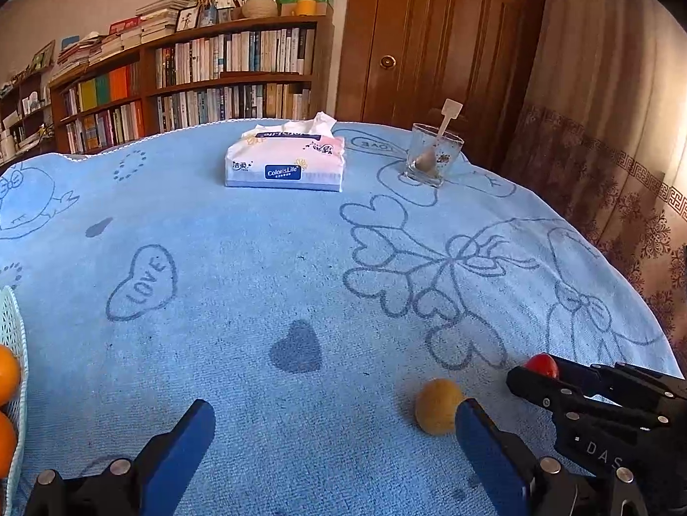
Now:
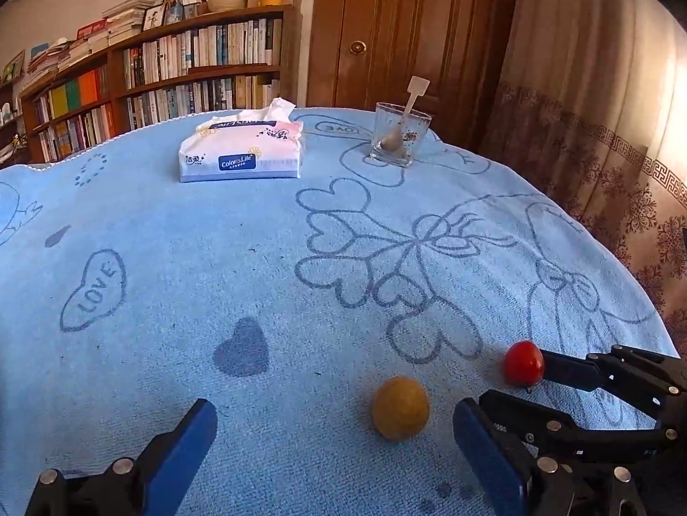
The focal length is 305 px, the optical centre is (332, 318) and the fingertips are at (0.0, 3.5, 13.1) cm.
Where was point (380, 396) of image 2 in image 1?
[422, 396]
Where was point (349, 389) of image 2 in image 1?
[394, 389]
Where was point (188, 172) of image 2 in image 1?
[234, 177]
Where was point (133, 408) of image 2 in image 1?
[188, 397]
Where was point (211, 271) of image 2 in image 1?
[263, 274]
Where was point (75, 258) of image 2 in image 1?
[119, 250]
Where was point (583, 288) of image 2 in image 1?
[597, 310]
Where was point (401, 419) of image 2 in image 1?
[439, 417]
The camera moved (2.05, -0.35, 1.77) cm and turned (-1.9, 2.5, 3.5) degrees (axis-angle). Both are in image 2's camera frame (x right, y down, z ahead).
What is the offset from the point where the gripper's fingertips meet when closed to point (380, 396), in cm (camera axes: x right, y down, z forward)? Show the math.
Same point in image 1: (422, 396)
Lens distortion: too large to triangulate
Estimated depth ≈ 12.7 cm
Right of the camera ≈ 2.1 cm
Down from the camera ≈ 3.4 cm
From the fingertips = (right, down, depth) − fingertips = (2.1, 3.4, 12.7) − (0.0, 3.5, 13.1) = (2.1, -0.1, -0.4) cm
Between the fingers? maybe
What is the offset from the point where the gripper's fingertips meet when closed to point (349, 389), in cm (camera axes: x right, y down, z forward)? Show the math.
Same point in image 1: (394, 389)
Lens distortion: small
Corrected for the turn = (394, 389) rotated by (1.9, -2.5, -3.5) degrees = (384, 374)
Parallax in x = 384 − 349 = 35 px
Pixels from centre = 384 − 332 = 52 px
Depth = (focal length × move right − pixels from centre × move ahead) / parallax = (305 × 2.05 − 52 × 1.77) / 35 = (625.25 − 92.04) / 35 = 533.21 / 35 = 15.2 cm
Right of the camera = (x − centre x) × depth / focal length = (349 − 332) × 15.2 / 305 = 0.8 cm
Down from the camera = (y − centre y) × depth / focal length = (389 − 318) × 15.2 / 305 = 3.5 cm
From the fingertips = (right, down, depth) − fingertips = (0.8, 3.5, 15.2) − (0.0, 3.5, 13.1) = (0.8, 0.0, 2.1) cm
Between the fingers? no
